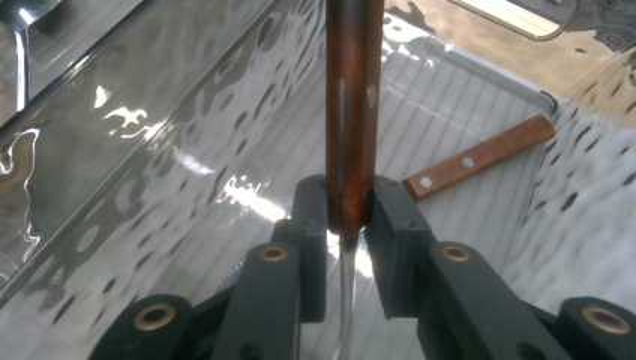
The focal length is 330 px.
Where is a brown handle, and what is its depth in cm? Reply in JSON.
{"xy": [533, 131], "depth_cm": 18.7}
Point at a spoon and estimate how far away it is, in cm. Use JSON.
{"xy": [24, 17], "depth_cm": 18.6}
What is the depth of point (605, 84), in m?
0.175
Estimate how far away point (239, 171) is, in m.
0.177
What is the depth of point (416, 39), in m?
0.221
